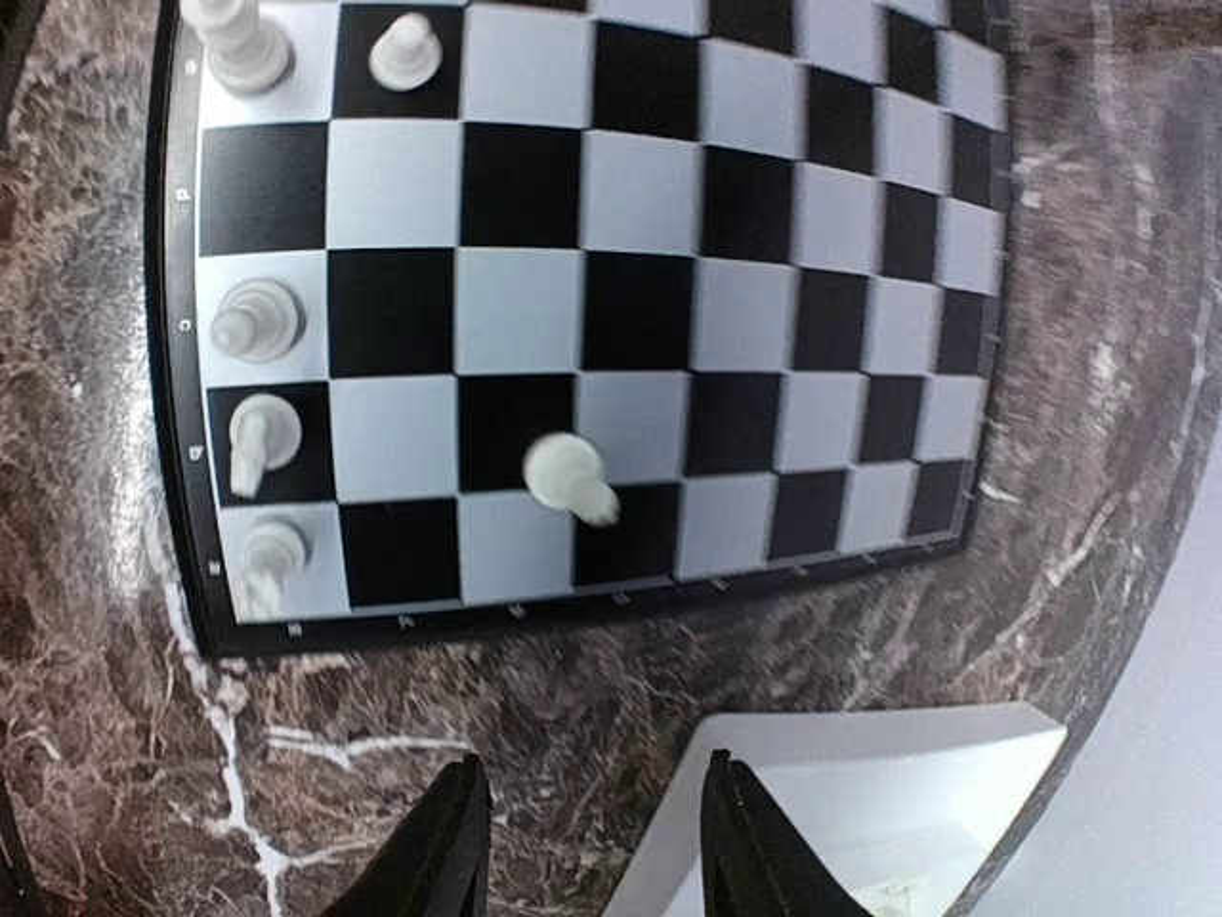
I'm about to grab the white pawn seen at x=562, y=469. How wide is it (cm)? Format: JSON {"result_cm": 2.7}
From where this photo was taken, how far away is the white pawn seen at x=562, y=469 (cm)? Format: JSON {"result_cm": 17.4}
